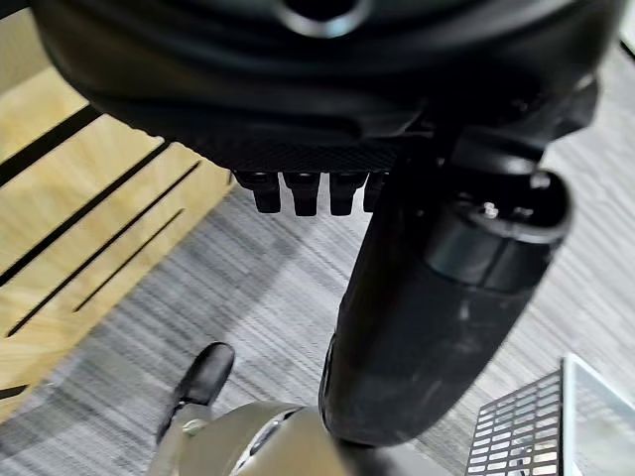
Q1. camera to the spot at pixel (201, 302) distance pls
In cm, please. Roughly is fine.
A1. approx. 62 centimetres

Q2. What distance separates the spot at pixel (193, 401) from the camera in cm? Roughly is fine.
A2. approx. 55 centimetres

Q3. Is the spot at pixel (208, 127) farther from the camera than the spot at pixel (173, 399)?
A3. no

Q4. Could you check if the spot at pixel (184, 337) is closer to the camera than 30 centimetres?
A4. no

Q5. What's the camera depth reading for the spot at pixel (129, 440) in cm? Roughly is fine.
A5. approx. 53 centimetres

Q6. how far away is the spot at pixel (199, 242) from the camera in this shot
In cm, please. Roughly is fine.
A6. approx. 65 centimetres

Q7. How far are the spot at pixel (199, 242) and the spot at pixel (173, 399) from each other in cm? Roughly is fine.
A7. approx. 31 centimetres

